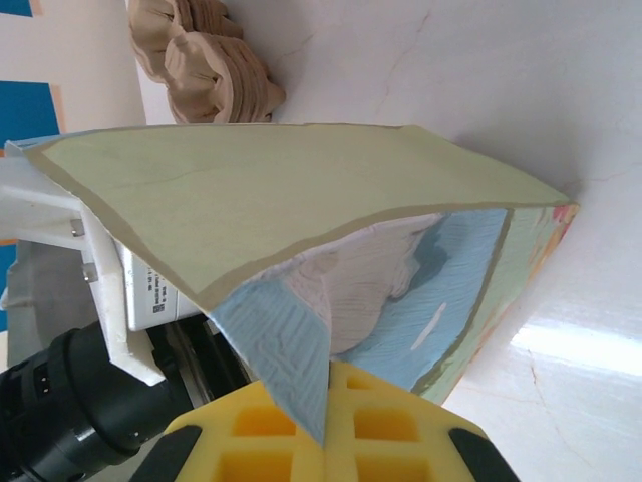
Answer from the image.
**Question:** Please estimate how far the surface at (517, 98) lies from the surface at (282, 439).
**Answer:** The distance separating the surface at (517, 98) and the surface at (282, 439) is roughly 28.4 cm.

**Question:** Of the surface at (219, 26) and the surface at (282, 439), which is a longer way from the camera?
**Answer:** Of the surface at (219, 26) and the surface at (282, 439), the one sitting further away is the surface at (219, 26).

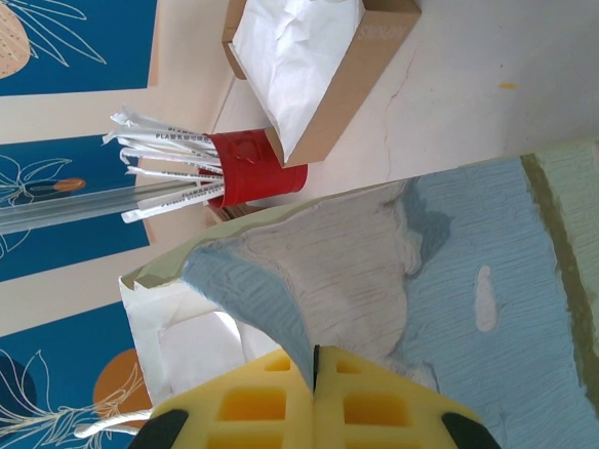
**Question:** Please estimate how far the surface at (417, 105) lies from the surface at (246, 32).
**Answer:** The distance separating the surface at (417, 105) and the surface at (246, 32) is roughly 24.7 cm.

**Question:** Of the surface at (547, 95) and the surface at (228, 93), which is a longer way from the camera?
**Answer:** Of the surface at (547, 95) and the surface at (228, 93), the one sitting further away is the surface at (228, 93).

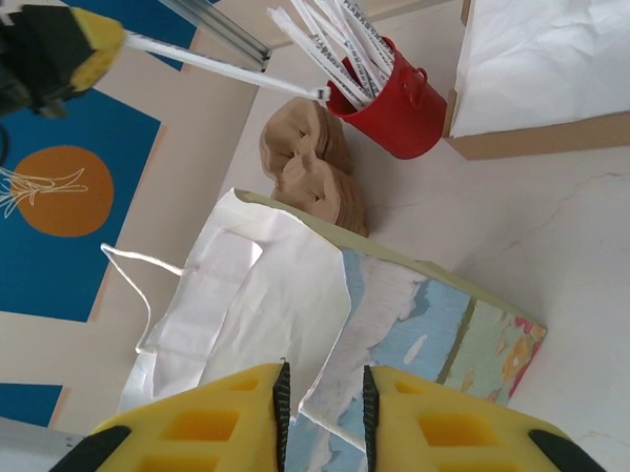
**Question:** Please estimate how far the surface at (324, 79) lies from the surface at (202, 113).
**Answer:** The distance separating the surface at (324, 79) and the surface at (202, 113) is roughly 31.1 cm.

**Question:** Of the surface at (368, 156) and the surface at (202, 113), which is a longer way from the camera?
**Answer:** Of the surface at (368, 156) and the surface at (202, 113), the one sitting further away is the surface at (202, 113).

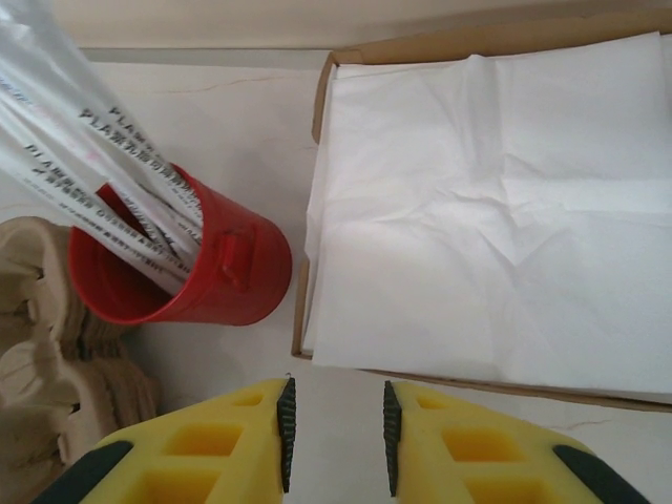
**Question:** Please estimate how far the surface at (433, 195) lies from the surface at (655, 374).
**Answer:** The distance separating the surface at (433, 195) and the surface at (655, 374) is roughly 14.1 cm.

**Question:** Of the surface at (88, 408) and the surface at (248, 21), which is a longer way from the camera?
**Answer:** Of the surface at (88, 408) and the surface at (248, 21), the one sitting further away is the surface at (248, 21).

